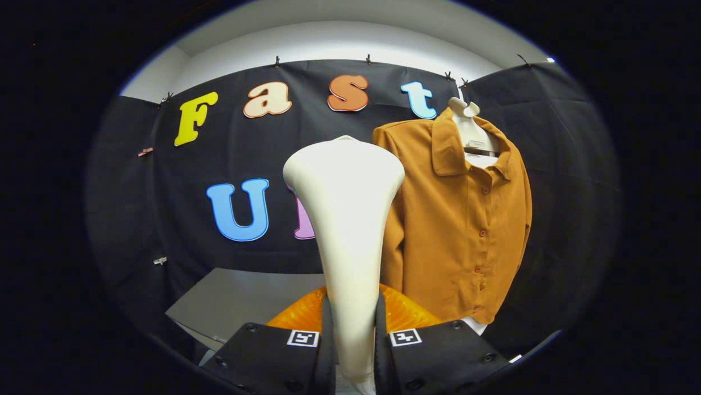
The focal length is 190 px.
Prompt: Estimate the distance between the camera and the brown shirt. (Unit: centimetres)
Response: 29 centimetres

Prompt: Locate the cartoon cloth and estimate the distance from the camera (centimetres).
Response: This image doesn't seem to have a cartoon cloth in it.

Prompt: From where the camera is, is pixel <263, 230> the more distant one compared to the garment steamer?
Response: yes

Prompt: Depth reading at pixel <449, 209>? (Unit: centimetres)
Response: 29 centimetres

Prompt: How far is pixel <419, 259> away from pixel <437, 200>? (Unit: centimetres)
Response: 12 centimetres

